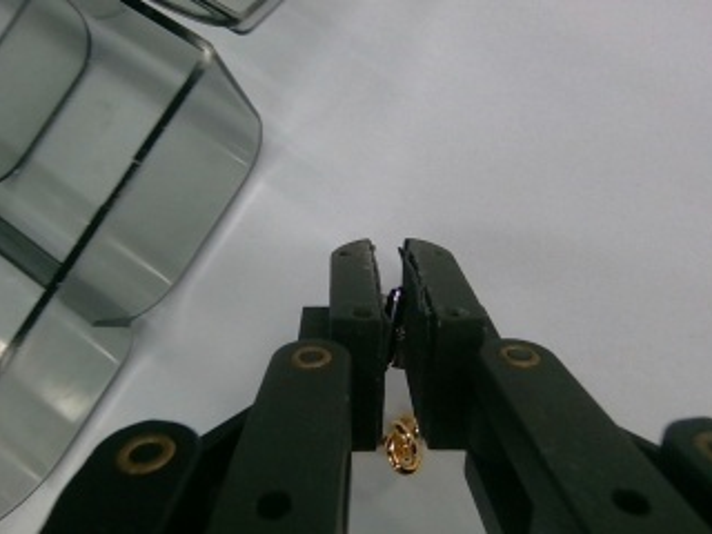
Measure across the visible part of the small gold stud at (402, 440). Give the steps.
True span: about 1.2 cm
Endpoints: (402, 417), (402, 472)
Apparent span = 472 - 417 = 55 px
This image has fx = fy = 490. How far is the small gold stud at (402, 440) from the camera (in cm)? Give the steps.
Distance = focal length * true span / apparent span = 490 * 1.2 / 55 = 10.7 cm
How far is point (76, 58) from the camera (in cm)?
14.0
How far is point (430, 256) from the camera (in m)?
0.088
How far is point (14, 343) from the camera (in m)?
0.087
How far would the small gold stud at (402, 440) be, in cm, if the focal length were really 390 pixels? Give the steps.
Distance = focal length * true span / apparent span = 390 * 1.2 / 55 = 8.5 cm
